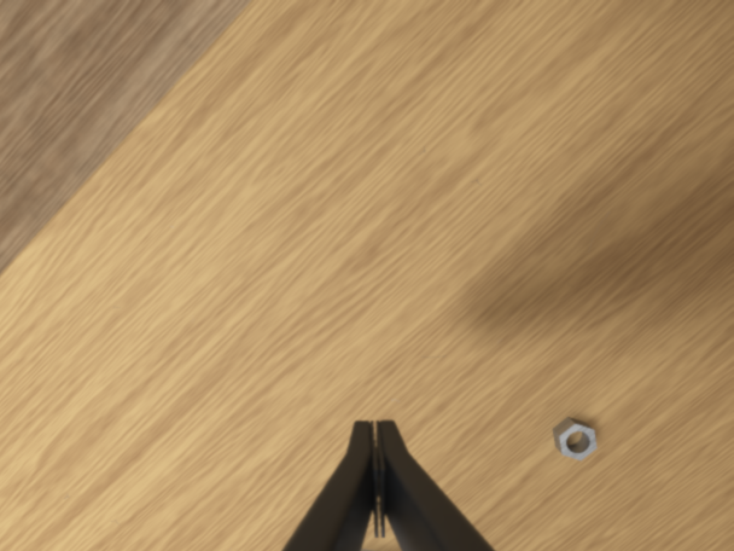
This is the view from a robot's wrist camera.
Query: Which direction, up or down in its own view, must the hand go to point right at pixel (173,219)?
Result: Up, in the image.
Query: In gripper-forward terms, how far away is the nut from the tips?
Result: About 8.9 centimeters along the axis.
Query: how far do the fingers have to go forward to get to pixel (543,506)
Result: Roughly 9.3 centimeters ahead of the tips.
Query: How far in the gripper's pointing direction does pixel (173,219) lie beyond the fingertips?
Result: I'd say 9.4 centimeters.
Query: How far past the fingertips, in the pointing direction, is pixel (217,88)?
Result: Pixel (217,88) is 9.2 centimeters ahead.
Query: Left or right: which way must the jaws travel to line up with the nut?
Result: It's right for the nut.
